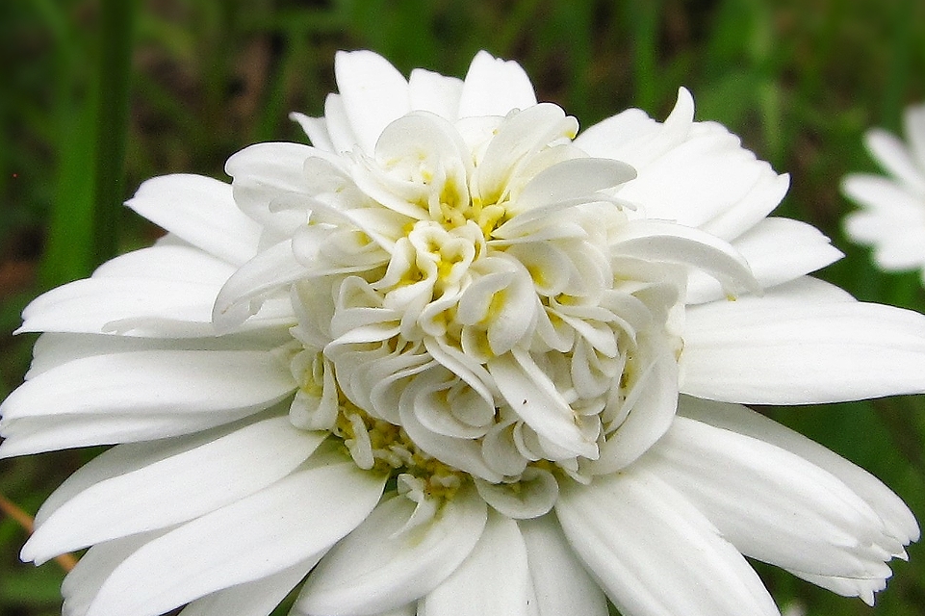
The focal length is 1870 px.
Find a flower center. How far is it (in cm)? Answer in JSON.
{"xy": [477, 311], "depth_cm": 9.7}
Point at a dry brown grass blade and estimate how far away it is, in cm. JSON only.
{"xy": [30, 526], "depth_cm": 12.0}
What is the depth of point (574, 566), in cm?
10.2
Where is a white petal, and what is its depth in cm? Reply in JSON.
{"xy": [240, 543], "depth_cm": 9.6}
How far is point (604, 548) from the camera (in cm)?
9.9
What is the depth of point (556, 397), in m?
0.098
